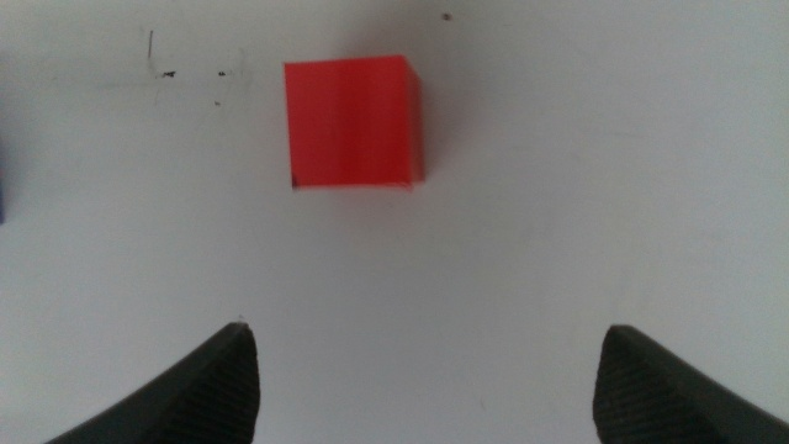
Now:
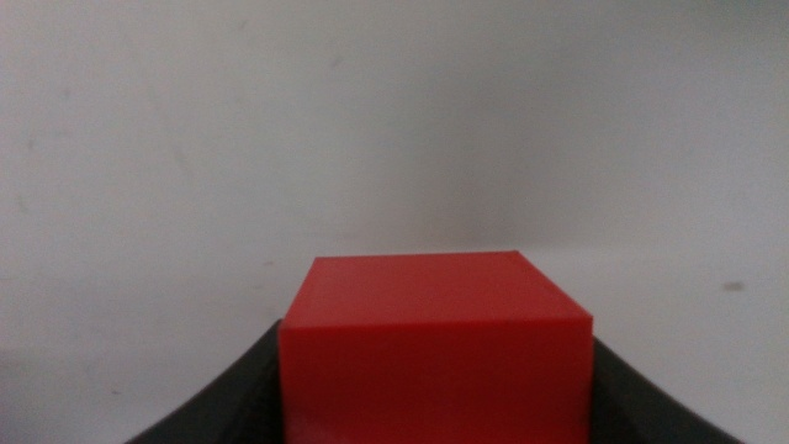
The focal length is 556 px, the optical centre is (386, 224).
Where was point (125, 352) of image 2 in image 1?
[46, 30]
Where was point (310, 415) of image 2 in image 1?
moved
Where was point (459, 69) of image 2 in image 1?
out of view
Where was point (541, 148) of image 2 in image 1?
out of view
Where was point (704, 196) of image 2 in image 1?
out of view
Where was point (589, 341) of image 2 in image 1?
on the gripper
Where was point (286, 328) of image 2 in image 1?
on the gripper
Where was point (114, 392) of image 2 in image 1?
[39, 56]
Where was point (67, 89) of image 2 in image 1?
out of view
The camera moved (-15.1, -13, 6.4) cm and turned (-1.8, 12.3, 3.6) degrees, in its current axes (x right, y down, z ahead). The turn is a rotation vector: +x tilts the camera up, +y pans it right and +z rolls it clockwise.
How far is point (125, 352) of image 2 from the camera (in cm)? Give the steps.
Same point in image 1: (46, 30)
Lens distortion: small
Corrected for the turn = (46, 30) rotated by (1.8, -12.3, -3.6) degrees = (-168, 2)
Shift in y = 2 - 352 = -350 px
Pixels from centre = 2 - 224 = -222 px
Depth = (focal length * move down - pixels from centre * move ahead) / shift = (556 * (-13) - (-222) * 6.4) / (-350) = (-7228 - (-1420.8)) / (-350) = -5807.2 / (-350) = 16.6 cm
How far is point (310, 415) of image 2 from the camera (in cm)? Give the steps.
Same point in image 1: it moved, so can't triangulate
Depth: about 9.5 cm
